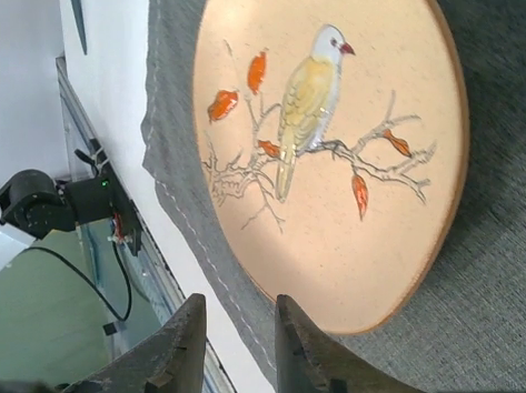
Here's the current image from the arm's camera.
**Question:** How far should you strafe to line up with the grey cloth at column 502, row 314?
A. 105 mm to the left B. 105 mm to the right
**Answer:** B

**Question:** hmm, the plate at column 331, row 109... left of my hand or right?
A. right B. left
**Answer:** A

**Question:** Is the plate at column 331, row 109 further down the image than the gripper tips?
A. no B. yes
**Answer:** A

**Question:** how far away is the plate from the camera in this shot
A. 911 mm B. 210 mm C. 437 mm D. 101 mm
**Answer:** B

